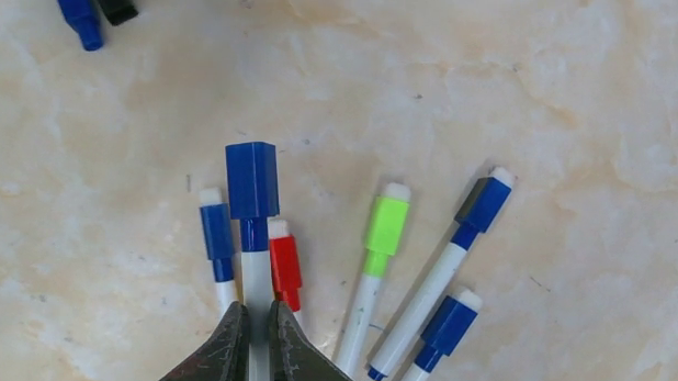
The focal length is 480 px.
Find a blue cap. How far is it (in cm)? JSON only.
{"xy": [252, 202], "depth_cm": 14.3}
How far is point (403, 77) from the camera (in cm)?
21.3
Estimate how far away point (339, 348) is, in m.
0.221
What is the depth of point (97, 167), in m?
0.212
